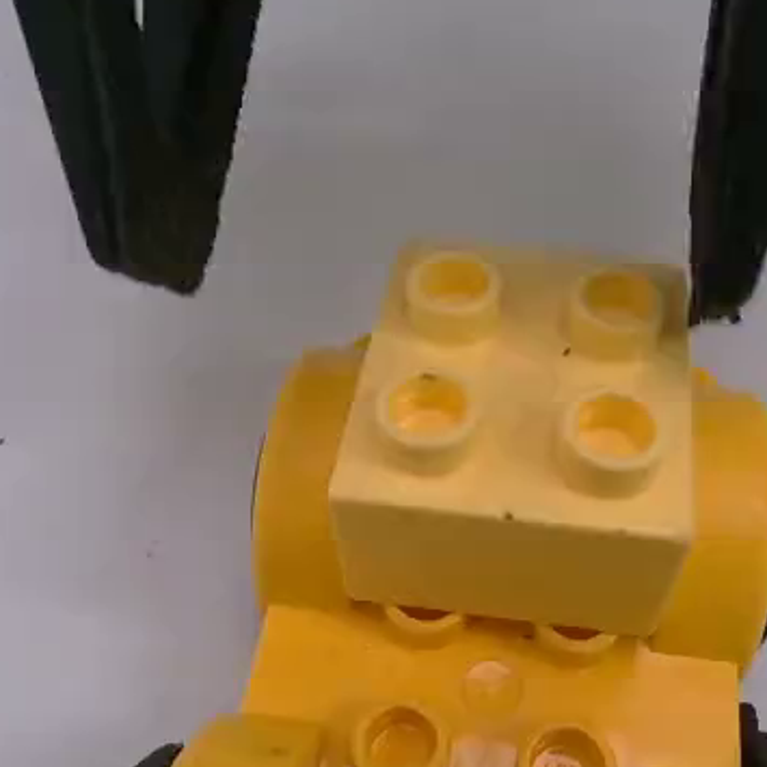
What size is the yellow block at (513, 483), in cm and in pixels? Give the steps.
Actual size ≈ 4.0 cm
Endpoints: (497, 615), (542, 252)
Size in pixels = √((542 - 497)² + (615 - 252)²) = 366 px
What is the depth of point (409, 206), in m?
0.16
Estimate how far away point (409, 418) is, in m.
0.08
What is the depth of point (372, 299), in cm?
14.6
